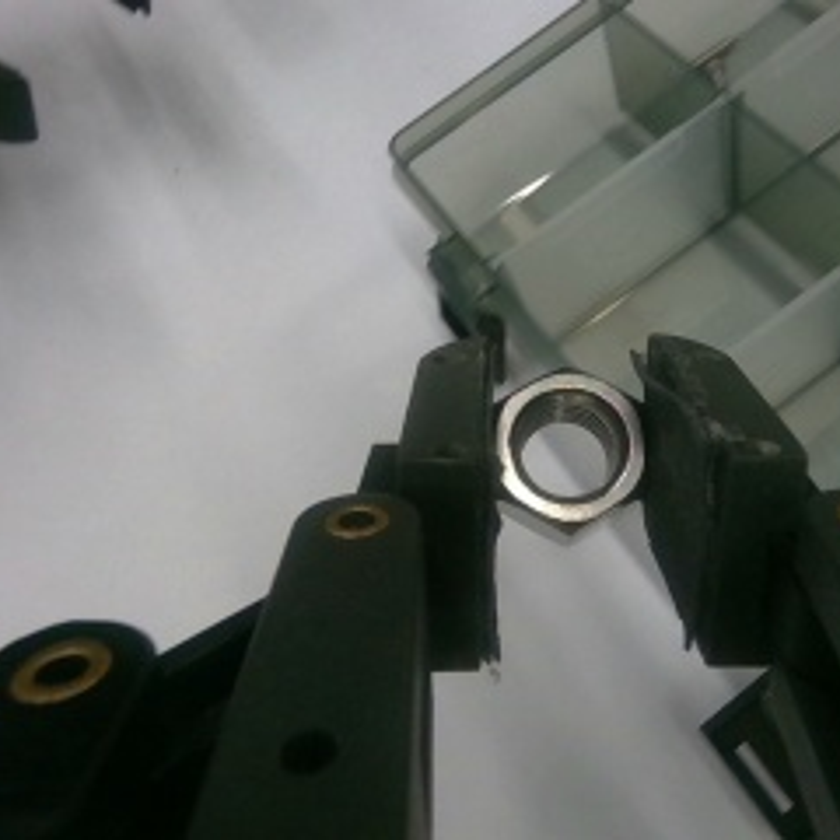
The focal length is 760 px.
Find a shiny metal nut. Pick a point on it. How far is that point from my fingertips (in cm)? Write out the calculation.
Where the fingertips would meet: at (573, 464), depth ≈ 11.2 cm
Shiny metal nut: at (568, 397), depth ≈ 10.5 cm
Ahead = object depth − fingertip depth = 10.5 − 11.2 = -0.7 cm
Right of the fingertips ≈ -0.1 cm
Down from the fingertips ≈ -1.0 cm
Distance = √(ahead² + right² + down²) = √((-0.7)² + (-0.1)² + (-1.0)²) = 1.2 cm
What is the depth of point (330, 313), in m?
0.222
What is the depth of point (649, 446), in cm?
10.0
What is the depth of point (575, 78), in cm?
19.8
